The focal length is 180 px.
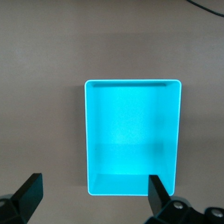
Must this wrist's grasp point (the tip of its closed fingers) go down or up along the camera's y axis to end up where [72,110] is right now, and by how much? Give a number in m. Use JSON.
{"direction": "up", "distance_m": 0.066}

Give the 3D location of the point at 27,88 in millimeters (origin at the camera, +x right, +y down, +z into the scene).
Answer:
(-263, -72, 557)

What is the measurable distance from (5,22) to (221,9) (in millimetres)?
624

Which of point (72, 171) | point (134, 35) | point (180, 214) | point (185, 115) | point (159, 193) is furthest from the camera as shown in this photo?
point (72, 171)

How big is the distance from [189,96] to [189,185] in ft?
0.966

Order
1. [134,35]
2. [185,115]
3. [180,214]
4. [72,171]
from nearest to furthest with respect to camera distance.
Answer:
1. [180,214]
2. [134,35]
3. [185,115]
4. [72,171]

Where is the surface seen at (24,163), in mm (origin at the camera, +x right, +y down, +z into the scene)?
(-296, 174, 598)

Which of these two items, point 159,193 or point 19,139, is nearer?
point 159,193

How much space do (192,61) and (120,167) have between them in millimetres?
395

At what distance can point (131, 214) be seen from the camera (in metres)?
0.621

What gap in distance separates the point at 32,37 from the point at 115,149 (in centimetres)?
42.4

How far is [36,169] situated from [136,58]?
19.09 inches

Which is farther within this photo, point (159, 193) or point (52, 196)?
point (52, 196)

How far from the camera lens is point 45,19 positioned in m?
0.523

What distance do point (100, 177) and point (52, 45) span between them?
43.4 cm

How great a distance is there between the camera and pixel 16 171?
60.4 centimetres

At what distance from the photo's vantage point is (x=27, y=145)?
588 mm

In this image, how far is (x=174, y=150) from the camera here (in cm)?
49.4

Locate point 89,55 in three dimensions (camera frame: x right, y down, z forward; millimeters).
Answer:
(-68, -168, 537)

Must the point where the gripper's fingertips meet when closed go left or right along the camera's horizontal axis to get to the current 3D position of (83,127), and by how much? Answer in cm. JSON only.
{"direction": "left", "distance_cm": 7.6}

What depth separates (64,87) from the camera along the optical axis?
554mm

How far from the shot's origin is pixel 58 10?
0.518m

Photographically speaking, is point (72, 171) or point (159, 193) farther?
point (72, 171)

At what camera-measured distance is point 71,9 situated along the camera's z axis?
1.698ft

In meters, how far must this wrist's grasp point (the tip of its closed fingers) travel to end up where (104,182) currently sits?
0.415

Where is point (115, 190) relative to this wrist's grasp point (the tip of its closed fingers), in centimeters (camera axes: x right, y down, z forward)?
(2.5, 16.4, 34.9)

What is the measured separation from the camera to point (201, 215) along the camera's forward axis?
102 mm
